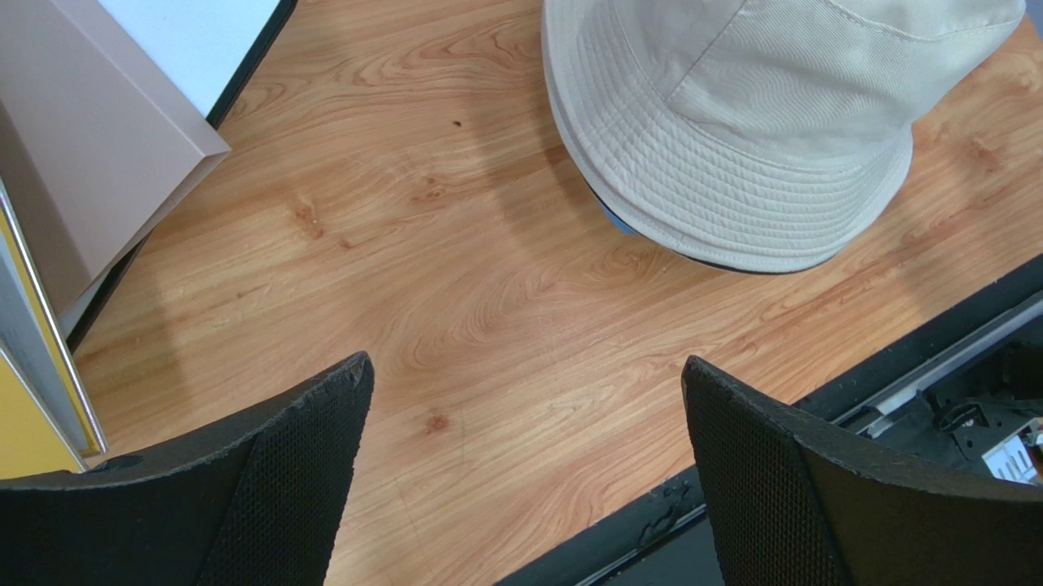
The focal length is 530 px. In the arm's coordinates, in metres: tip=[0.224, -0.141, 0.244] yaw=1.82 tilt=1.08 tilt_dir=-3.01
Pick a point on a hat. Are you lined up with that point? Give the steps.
Hat: at (737, 104)
Going straight down, the gripper lands at: (457, 387)
Gap right in the image ≈ 0.118 m
Gap up in the image ≈ 0.134 m
Image right, in the arm's axes = (cos(yaw), sin(yaw)) = (cos(1.82), sin(1.82)) = (-0.247, 0.969)
Image up, in the arm's axes = (-sin(yaw), cos(yaw)) = (-0.969, -0.247)
Move = gap right × image right + gap up × image up = 0.118 × (-0.247, 0.969) + 0.134 × (-0.969, -0.247) = (-0.159, 0.081) m
New position = tip + move = (0.224, -0.141) + (-0.159, 0.081) = (0.065, -0.060) m
Length of the move = √((-0.159)² + 0.081²) = 0.178 m
Lined up (within 0.02 m)? 0.178 ≥ 0.02, so no
